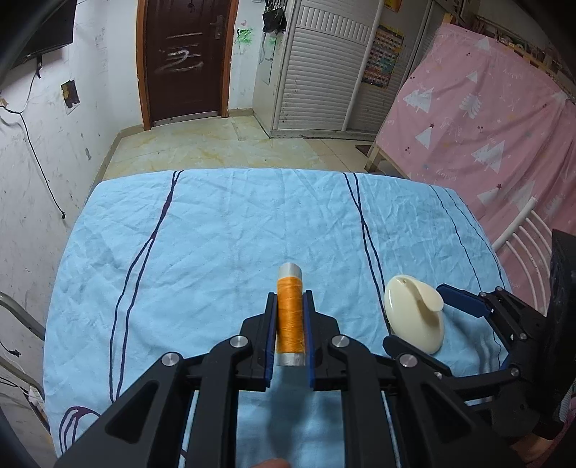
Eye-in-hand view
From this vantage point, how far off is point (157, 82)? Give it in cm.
137 cm from the camera.
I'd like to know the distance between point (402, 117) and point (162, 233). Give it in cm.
Looks like 165 cm.
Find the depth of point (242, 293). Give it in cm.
Maybe 16 cm.
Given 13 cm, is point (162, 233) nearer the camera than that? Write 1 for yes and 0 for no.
0
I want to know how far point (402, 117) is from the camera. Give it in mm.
Approximately 1222 mm.
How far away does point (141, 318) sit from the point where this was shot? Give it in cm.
Point (141, 318) sits about 13 cm away.
